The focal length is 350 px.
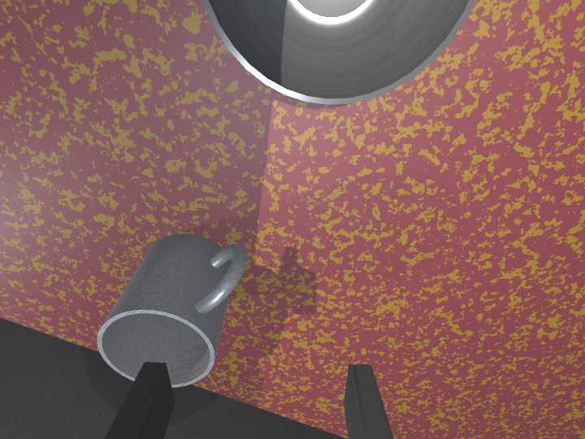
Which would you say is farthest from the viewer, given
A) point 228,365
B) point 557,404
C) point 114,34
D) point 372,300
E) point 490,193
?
point 557,404

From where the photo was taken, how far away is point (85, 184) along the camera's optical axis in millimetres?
263

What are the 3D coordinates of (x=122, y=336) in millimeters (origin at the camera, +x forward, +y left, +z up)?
(254, 122, -84)

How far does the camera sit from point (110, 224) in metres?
0.281

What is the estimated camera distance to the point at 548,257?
0.292m

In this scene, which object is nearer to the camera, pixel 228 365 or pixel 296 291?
pixel 296 291

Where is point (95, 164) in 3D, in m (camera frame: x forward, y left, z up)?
(0.255, 0.142, 0.040)

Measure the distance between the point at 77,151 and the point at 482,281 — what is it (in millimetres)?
337

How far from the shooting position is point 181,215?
0.276 m

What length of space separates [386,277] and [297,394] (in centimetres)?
18.4

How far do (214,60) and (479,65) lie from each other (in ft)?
0.539

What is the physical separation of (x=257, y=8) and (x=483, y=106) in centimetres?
15.4

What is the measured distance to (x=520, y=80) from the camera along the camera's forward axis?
8.77 inches

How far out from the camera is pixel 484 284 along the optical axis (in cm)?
30.8

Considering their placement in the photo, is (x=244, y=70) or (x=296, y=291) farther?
(x=296, y=291)

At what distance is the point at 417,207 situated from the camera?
0.886ft

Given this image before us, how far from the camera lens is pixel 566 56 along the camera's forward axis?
0.707 feet

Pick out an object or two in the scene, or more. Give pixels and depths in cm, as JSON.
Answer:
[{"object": "mug", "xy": [178, 297], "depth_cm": 22.6}]
